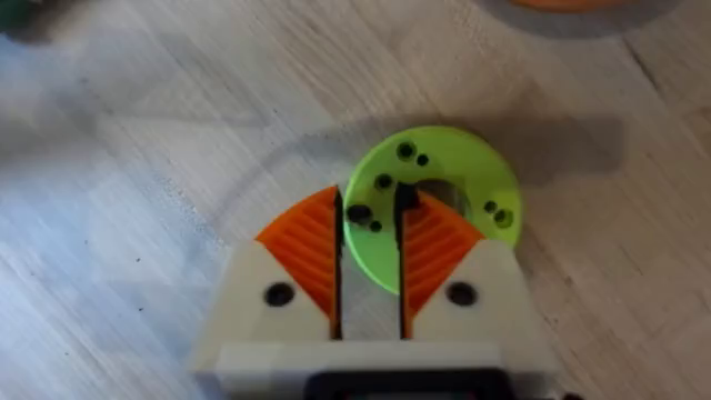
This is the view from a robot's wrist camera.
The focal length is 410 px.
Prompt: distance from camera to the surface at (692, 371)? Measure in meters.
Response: 0.225 m

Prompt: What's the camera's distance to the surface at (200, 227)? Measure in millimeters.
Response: 228 mm

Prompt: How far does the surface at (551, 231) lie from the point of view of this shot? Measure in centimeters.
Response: 21.8 cm

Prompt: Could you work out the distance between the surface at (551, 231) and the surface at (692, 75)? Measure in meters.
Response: 0.104 m

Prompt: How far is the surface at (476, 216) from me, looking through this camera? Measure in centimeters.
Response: 21.1 cm

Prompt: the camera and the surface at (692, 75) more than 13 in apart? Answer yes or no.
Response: No

